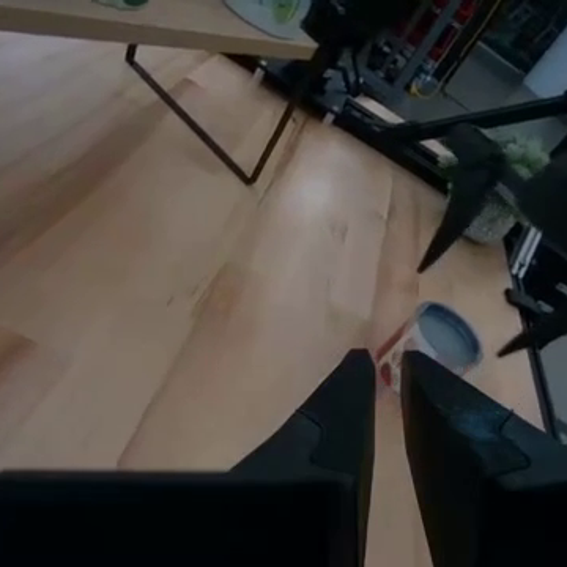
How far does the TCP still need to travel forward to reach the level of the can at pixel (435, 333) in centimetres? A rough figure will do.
27
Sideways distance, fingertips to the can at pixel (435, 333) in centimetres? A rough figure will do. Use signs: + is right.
6
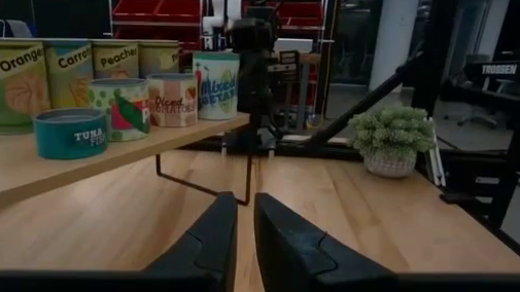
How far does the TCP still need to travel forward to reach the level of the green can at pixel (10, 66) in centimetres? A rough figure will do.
25
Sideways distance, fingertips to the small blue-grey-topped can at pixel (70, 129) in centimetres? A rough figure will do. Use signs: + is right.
-14
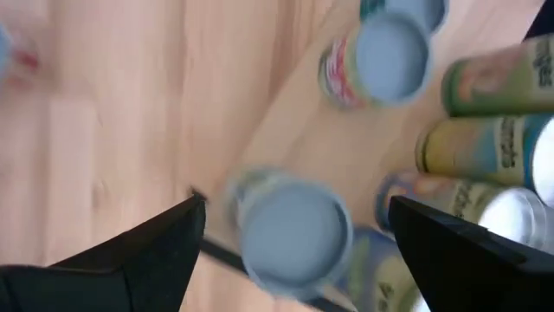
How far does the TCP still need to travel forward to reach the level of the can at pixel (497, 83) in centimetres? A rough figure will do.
14
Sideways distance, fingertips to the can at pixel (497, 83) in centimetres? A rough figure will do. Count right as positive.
17
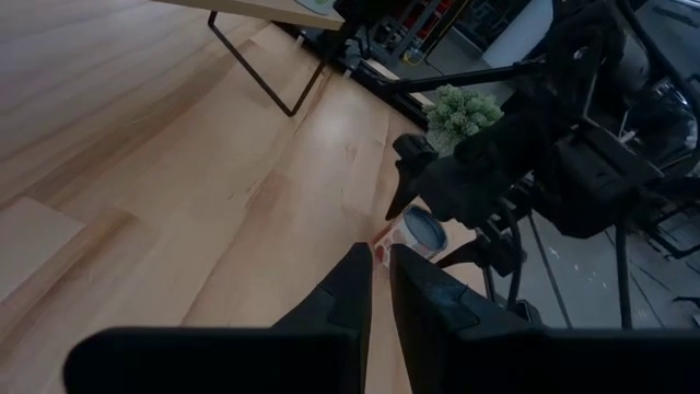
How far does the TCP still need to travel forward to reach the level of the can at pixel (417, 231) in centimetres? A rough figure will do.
26
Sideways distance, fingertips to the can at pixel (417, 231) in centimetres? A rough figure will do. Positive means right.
6
